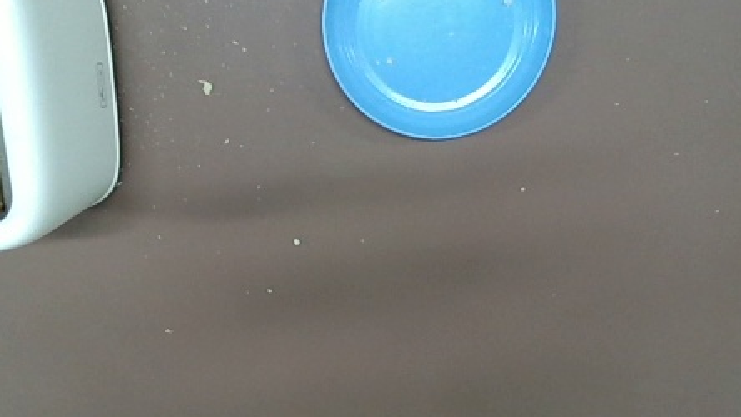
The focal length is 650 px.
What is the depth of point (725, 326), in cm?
65.6
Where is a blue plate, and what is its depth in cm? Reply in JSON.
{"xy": [439, 15], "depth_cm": 56.3}
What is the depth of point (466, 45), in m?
0.570
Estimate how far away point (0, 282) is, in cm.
64.2
